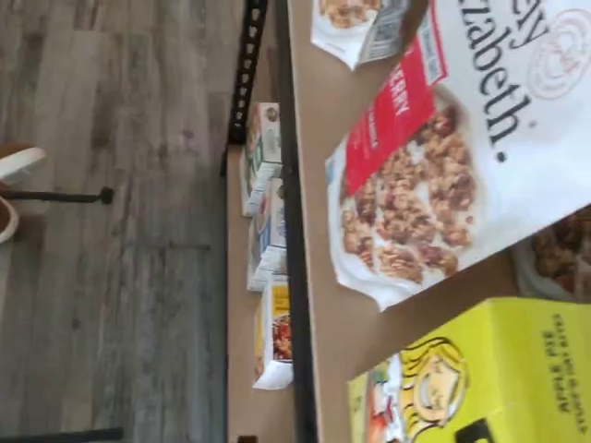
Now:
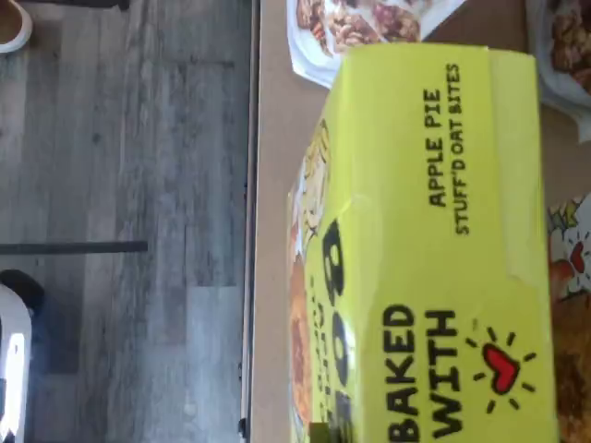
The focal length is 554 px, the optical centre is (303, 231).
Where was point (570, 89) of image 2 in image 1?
[552, 288]
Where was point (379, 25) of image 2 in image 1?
[422, 256]
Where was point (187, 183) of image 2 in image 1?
[166, 363]
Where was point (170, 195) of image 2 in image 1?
[148, 376]
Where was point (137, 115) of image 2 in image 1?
[117, 299]
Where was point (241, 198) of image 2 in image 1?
[219, 375]
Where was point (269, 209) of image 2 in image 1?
[329, 400]
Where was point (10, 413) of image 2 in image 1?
out of view
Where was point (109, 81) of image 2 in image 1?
[90, 268]
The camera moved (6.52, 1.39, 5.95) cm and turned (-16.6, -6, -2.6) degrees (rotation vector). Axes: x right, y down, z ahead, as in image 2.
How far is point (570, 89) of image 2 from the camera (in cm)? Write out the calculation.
Same point in image 1: (552, 288)
Lens distortion: small
Corrected for the turn = (552, 288) rotated by (16.6, 6, 2.6) degrees = (629, 138)
Shift in x = 629 − 570 = 59 px
Pixels from centre = 629 − 303 = 326 px
Depth = (focal length × move right − pixels from centre × move ahead) ÷ shift = (554 × 6.52 − 326 × 5.95) ÷ 59 = (3612.08 − 1939.7) ÷ 59 = 1672.38 ÷ 59 = 28.3 cm
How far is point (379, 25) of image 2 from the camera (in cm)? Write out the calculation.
Same point in image 1: (422, 256)
Lens distortion: small
Corrected for the turn = (422, 256) rotated by (16.6, 6, 2.6) degrees = (492, 98)
Shift in x = 492 − 379 = 113 px
Pixels from centre = 492 − 303 = 189 px
Depth = (focal length × move right − pixels from centre × move ahead) ÷ shift = (554 × 6.52 − 189 × 5.95) ÷ 113 = (3612.08 − 1124.55) ÷ 113 = 2487.53 ÷ 113 = 22.0 cm
